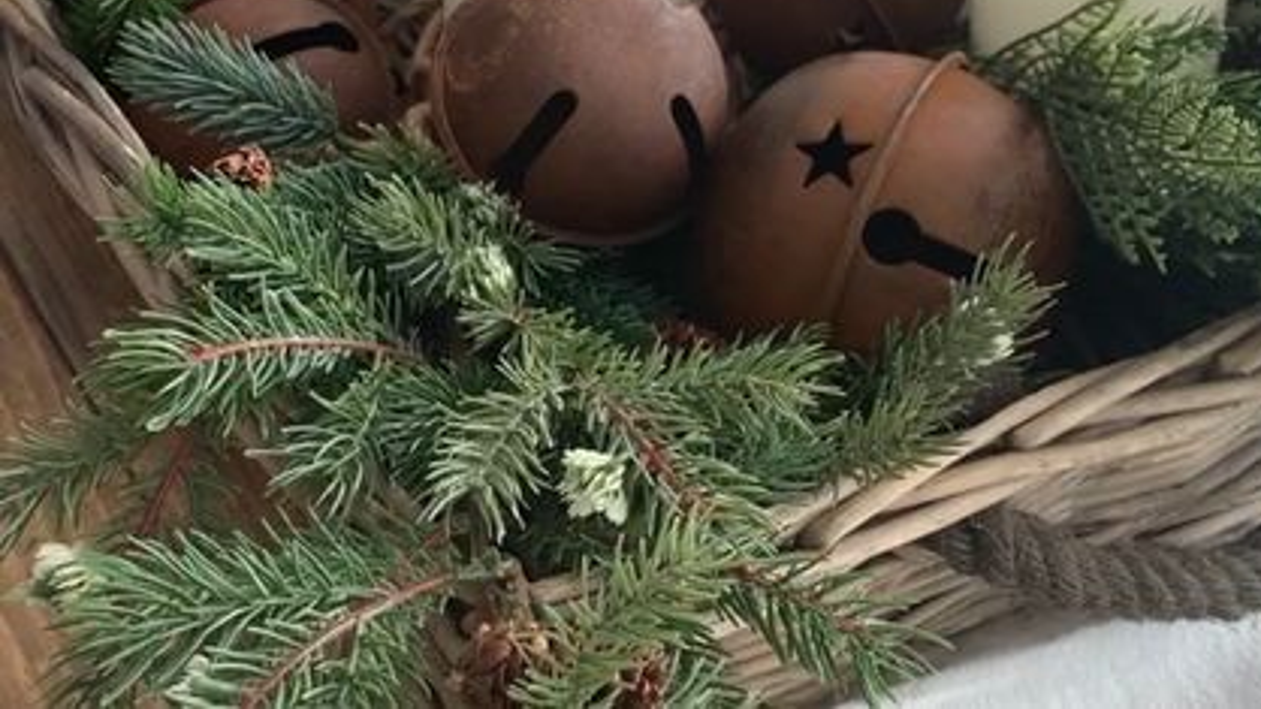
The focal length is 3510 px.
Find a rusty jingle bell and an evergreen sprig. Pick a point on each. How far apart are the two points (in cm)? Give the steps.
Rusty jingle bell: at (873, 197), depth ≈ 96.6 cm
Evergreen sprig: at (221, 85), depth ≈ 101.0 cm
Difference across the image ≈ 18.8 cm
Depth difference = 101.0 - 96.6 = 4.4 cm
Distance = sqrt(difference across the image^2 + depth difference^2) = sqrt(18.8^2 + 4.4^2) = 19.3 cm
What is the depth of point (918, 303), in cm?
96.7
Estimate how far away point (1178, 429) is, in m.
0.968
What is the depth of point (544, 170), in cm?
98.3
